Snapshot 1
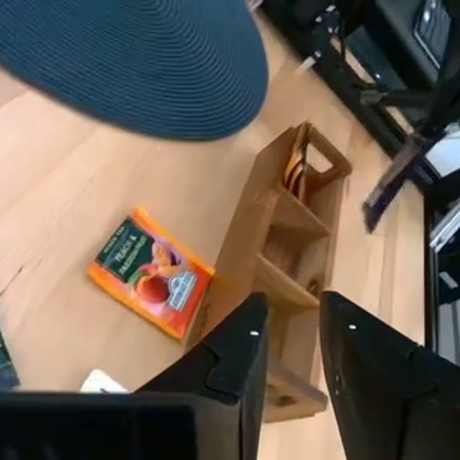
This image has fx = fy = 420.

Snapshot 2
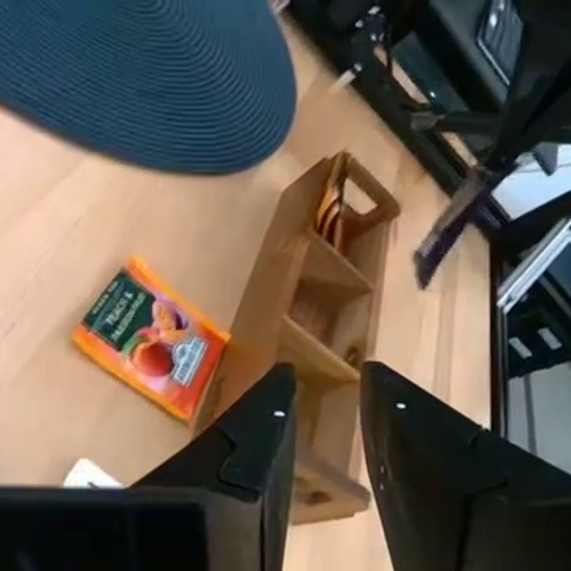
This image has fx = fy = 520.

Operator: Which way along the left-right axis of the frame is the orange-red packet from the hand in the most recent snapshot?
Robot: Left
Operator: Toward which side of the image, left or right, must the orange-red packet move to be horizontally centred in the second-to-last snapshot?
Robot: Right
